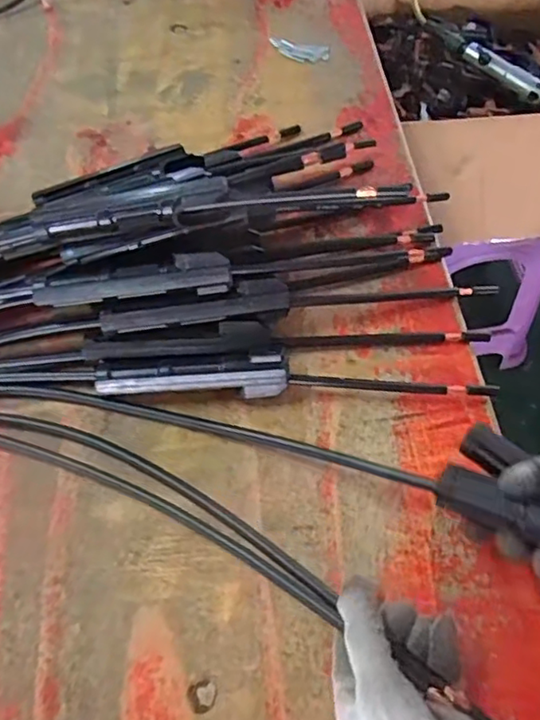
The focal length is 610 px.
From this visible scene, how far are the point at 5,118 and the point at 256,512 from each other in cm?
54.0

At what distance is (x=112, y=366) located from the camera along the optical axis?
1.692ft

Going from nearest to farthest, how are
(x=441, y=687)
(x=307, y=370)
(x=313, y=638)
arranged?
(x=441, y=687) → (x=313, y=638) → (x=307, y=370)

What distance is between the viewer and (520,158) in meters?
0.810

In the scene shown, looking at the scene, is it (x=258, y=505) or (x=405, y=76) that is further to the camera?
(x=405, y=76)

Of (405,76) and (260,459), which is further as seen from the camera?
(405,76)

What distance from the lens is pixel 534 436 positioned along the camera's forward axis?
1324mm

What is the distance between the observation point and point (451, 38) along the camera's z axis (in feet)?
3.069

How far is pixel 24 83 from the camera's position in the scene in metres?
0.736

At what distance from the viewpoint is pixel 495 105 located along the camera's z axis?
91.7cm

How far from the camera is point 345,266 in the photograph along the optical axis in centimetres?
57.8

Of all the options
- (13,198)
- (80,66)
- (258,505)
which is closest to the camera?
(258,505)

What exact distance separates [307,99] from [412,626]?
0.575 meters

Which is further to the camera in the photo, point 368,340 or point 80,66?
point 80,66

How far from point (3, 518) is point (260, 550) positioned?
19.8cm

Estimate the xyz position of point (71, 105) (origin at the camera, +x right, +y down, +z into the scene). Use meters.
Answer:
(-0.232, -0.299, 0.708)

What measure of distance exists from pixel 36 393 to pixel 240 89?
1.425 feet

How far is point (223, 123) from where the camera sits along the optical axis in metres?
0.695

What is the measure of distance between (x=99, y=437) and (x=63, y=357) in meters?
0.079

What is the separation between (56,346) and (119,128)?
29.2 cm

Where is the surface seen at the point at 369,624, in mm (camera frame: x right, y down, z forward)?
(61, 159, 382)

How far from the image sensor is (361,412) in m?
0.515

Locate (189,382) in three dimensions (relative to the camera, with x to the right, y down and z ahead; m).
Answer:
(-0.064, 0.017, 0.498)
